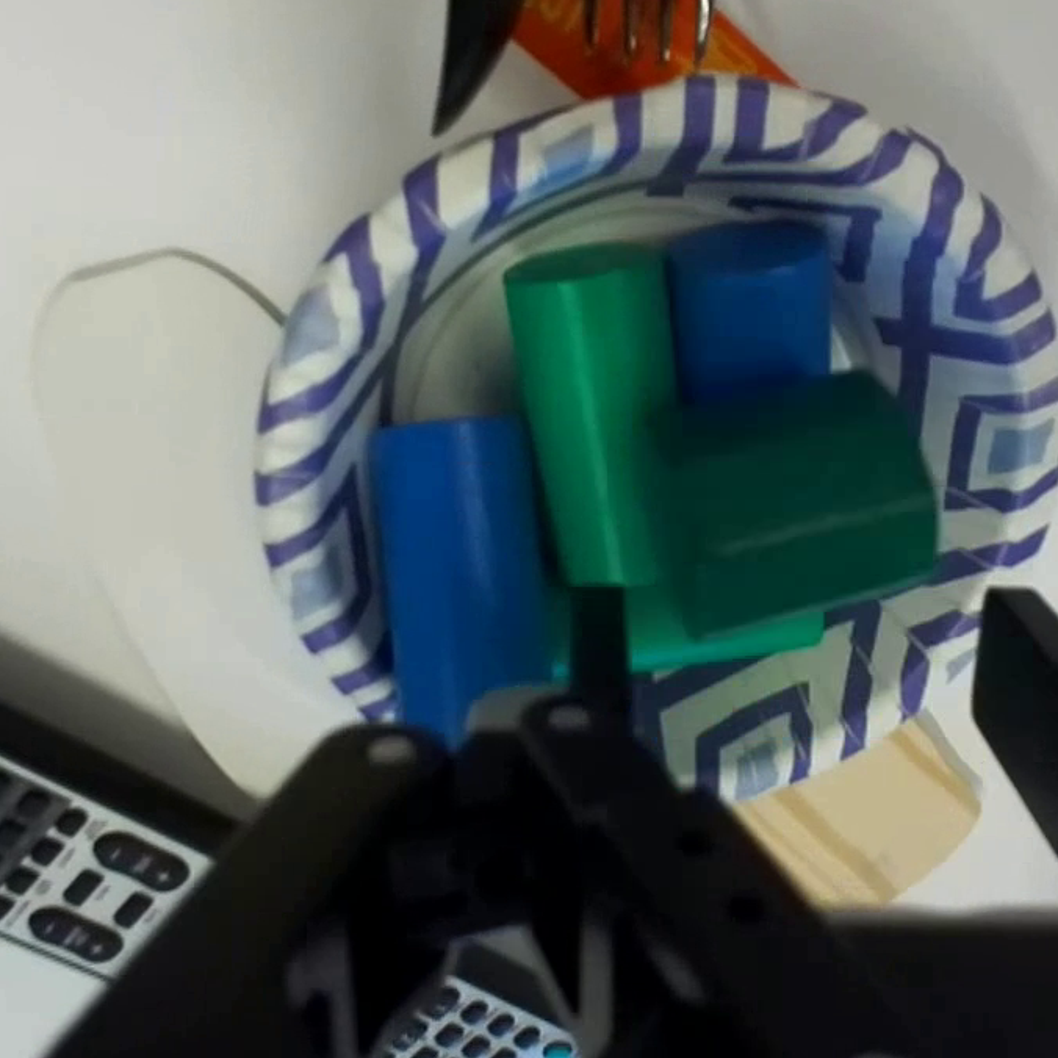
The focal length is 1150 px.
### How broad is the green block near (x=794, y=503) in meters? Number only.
0.044

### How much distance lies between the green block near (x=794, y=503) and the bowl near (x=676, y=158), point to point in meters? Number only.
0.058

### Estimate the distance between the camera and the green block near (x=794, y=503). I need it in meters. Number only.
0.186

